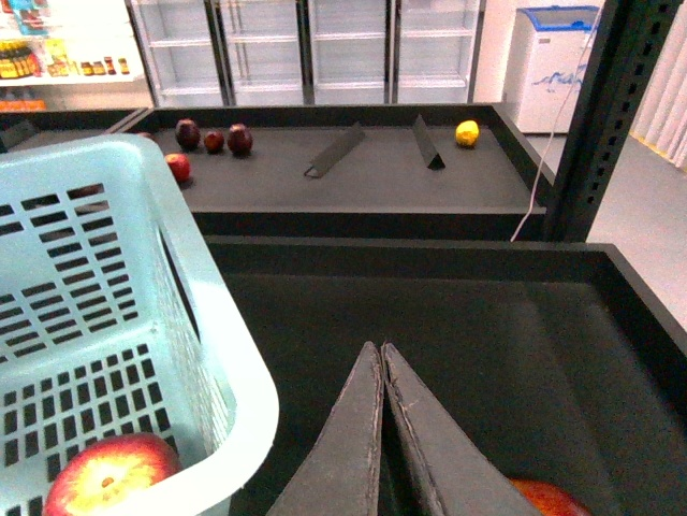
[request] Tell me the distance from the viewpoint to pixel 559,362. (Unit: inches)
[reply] 24.3
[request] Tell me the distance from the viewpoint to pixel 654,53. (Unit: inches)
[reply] 22.5
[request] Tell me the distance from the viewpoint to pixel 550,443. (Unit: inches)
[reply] 20.2
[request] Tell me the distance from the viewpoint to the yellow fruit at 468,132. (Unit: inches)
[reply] 48.8
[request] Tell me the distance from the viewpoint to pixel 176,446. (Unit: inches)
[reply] 13.1
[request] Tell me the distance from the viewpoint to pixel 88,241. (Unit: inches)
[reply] 13.1
